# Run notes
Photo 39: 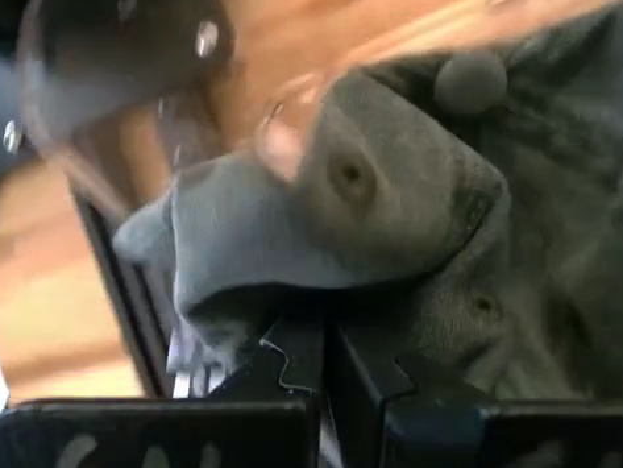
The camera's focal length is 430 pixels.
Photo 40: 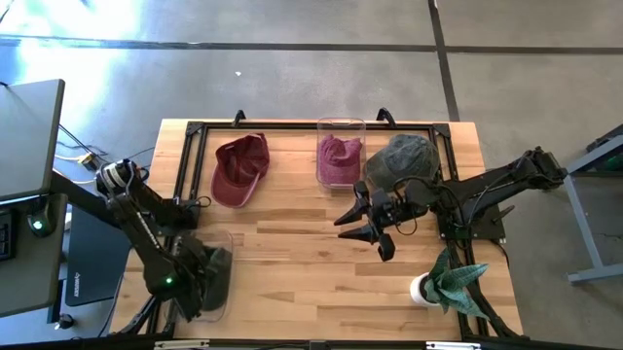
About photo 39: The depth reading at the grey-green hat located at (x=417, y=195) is 0.100 m.
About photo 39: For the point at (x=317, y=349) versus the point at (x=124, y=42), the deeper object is the point at (x=124, y=42).
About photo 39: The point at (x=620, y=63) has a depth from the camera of 0.142 m.
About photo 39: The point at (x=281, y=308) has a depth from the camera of 0.093 m.
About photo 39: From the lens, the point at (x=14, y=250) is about 0.213 m away.
